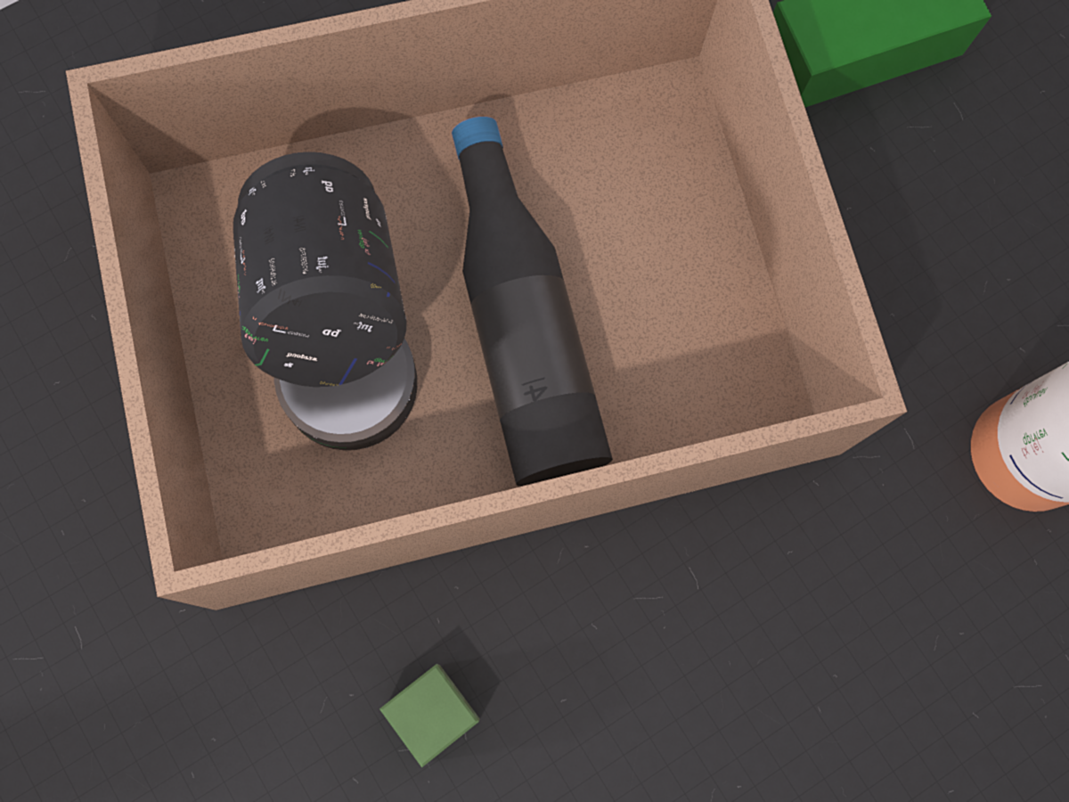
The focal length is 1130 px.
Operator: Please tell me the depth of the block seen at x=429, y=715 as seen from the camera. A rough figure will do.
Robot: 633 millimeters
Operator: Pick the nearer of the surface at x=498, y=36 and the jar seen at x=315, y=272.
Robot: the jar seen at x=315, y=272
Operator: What distance separates the bottle seen at x=525, y=322 from the camera? A rough figure will do.
Robot: 665 millimeters
Operator: In three-dimensional space, how far apart are the bottle seen at x=525, y=322 and the block seen at x=429, y=715? A rough figure will do.
Robot: 231 millimeters
Operator: Any idea how far the jar seen at x=315, y=272 is from the surface at x=558, y=159? A rough figure will do.
Robot: 233 millimeters
Operator: Would you say the surface at x=558, y=159 lies more than 1000 millimeters from where the camera is?
Robot: no
